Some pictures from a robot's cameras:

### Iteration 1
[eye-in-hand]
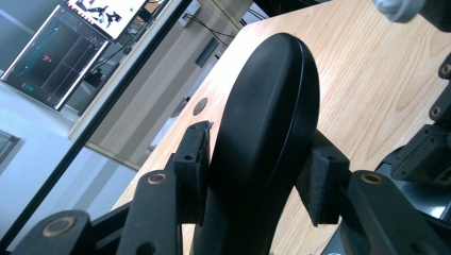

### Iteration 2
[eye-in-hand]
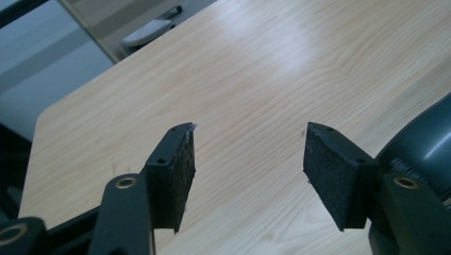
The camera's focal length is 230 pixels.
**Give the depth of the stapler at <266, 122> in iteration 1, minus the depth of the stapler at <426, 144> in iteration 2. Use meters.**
-0.07 metres.

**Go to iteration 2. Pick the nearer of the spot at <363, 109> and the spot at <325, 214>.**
The spot at <325, 214>.

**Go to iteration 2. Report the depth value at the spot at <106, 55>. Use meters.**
1.31 metres.

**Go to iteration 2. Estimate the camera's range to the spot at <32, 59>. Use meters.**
1.15 metres.

